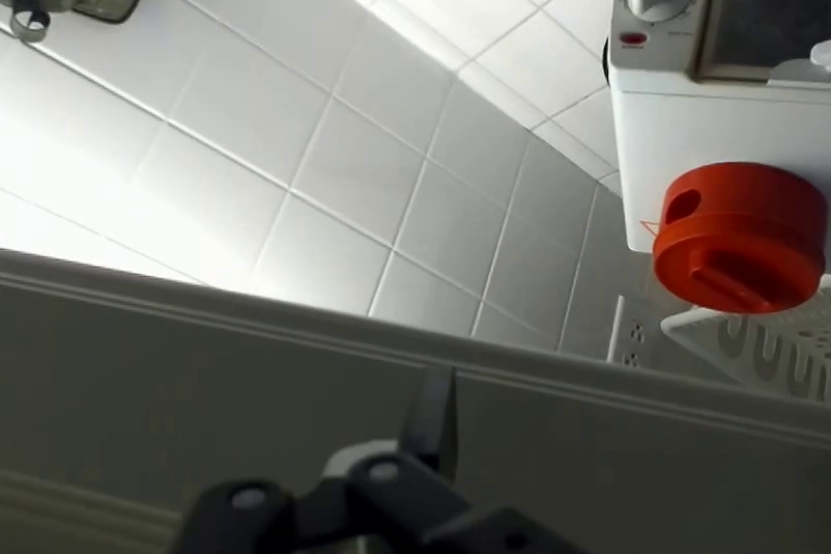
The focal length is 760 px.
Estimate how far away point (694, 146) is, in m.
0.523
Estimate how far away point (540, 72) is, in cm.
79.6
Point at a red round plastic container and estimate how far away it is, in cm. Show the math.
Pixel: (742, 237)
Endpoints: (658, 233), (823, 243)
Size in pixels = √((823 − 658)² + (243 − 233)²) = 165 px
Actual size ≈ 11.1 cm
Depth = focal length × actual size / size in pixels = 760 × 11.1 / 165 = 51.1 cm
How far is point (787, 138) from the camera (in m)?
0.493
